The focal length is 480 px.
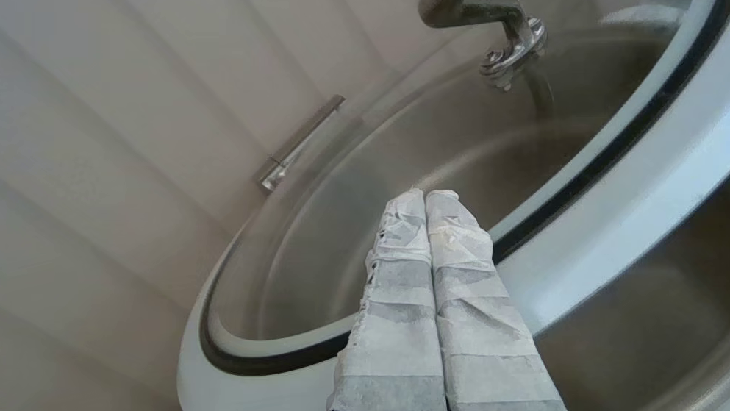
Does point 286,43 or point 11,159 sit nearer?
point 11,159

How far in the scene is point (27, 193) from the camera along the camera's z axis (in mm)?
351

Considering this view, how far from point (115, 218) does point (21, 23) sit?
14.5cm

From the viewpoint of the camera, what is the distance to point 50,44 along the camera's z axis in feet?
1.112

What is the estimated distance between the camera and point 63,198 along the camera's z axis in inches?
14.37

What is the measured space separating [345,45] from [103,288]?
0.305 metres

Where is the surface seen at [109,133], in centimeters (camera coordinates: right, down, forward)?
(-19.3, -5.4, 37.4)

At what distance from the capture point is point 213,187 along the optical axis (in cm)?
43.1

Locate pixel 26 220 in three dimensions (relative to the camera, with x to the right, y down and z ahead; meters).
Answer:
(-0.243, 0.011, 0.354)

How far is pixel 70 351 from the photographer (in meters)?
0.387

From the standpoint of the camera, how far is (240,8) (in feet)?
1.340

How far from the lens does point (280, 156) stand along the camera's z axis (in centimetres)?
45.5

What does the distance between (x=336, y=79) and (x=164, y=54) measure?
0.158 m

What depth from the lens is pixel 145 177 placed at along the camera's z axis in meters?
0.397

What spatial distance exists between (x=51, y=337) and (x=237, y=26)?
290mm

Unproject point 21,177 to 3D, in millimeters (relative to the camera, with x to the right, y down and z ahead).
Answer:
(-240, -19, 347)

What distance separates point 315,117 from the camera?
18.51 inches

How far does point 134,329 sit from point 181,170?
0.468ft

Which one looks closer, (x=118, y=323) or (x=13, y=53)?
(x=13, y=53)

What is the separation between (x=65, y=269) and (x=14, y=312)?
1.77 inches
